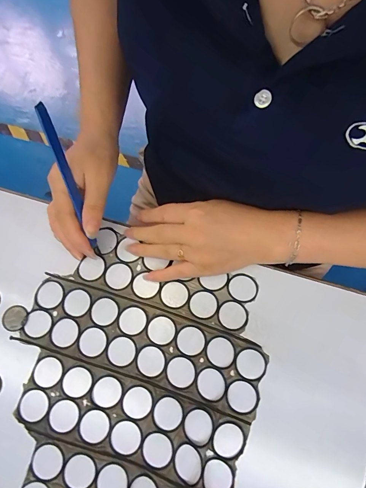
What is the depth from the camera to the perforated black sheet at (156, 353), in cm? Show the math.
Edges: (33, 303), (259, 383)
True size across the view ≈ 25.4 cm
Size in the image = √((259 - 33)² + (383 - 303)²) = 240 px
Focal length ≈ 300 px
Depth = focal length × true size / size in the image = 300 × 25.4 / 240 = 31.8 cm
